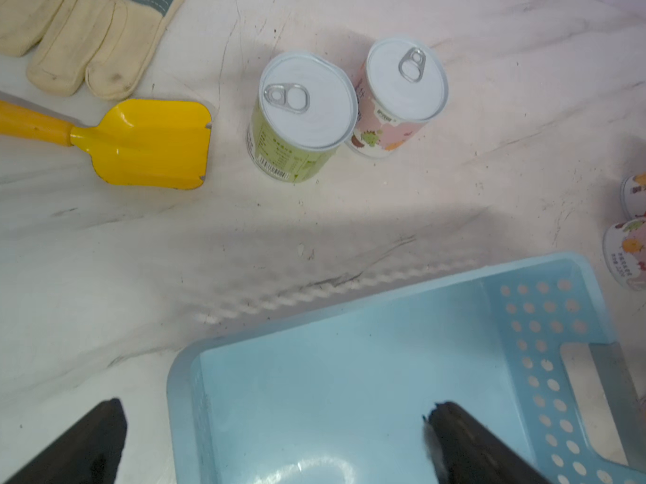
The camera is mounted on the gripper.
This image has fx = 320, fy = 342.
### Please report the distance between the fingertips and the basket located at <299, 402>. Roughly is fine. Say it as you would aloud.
One hundred sixty-two millimetres

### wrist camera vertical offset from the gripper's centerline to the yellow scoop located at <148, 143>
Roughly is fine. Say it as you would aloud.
Thirty-nine millimetres up

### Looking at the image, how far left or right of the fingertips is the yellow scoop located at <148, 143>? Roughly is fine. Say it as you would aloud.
One hundred three millimetres to the left

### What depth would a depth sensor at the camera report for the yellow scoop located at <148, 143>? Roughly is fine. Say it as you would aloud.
Two hundred forty-nine millimetres

